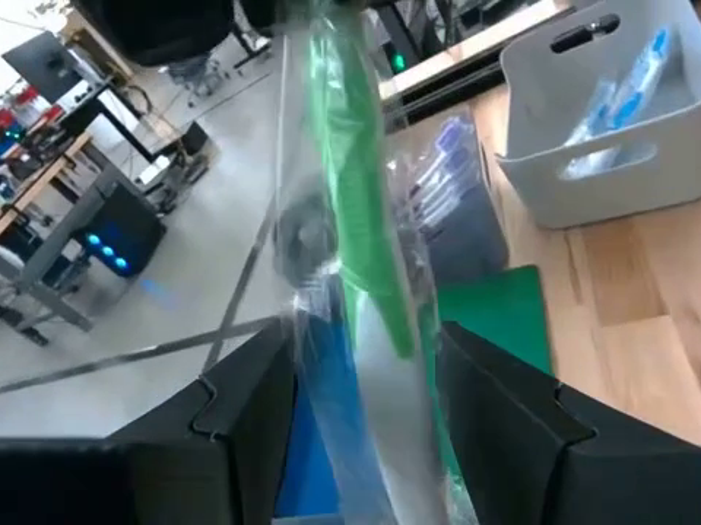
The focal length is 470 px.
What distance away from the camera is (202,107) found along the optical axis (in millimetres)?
5124

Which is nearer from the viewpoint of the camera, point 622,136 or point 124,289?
point 622,136

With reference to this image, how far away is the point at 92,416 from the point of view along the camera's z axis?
231.4cm

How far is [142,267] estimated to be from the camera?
3.31 m

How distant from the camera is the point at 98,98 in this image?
3679 mm

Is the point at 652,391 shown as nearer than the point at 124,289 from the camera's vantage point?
Yes

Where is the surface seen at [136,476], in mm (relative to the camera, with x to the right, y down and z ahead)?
(-16, 16, 34)

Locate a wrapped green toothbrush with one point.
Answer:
[357, 219]

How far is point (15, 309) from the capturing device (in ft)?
10.94

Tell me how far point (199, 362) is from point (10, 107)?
2.77m

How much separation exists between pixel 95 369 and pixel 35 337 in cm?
126.4

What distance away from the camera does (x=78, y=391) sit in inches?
101.66

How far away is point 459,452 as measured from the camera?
0.291 feet

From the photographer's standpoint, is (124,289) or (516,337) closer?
(516,337)

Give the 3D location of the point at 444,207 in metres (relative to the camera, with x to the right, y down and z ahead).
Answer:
(0.076, -0.044, 0.390)

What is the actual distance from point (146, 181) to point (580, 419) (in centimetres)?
429.3

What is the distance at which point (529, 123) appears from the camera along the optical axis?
1.538ft

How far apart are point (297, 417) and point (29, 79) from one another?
12.617 ft
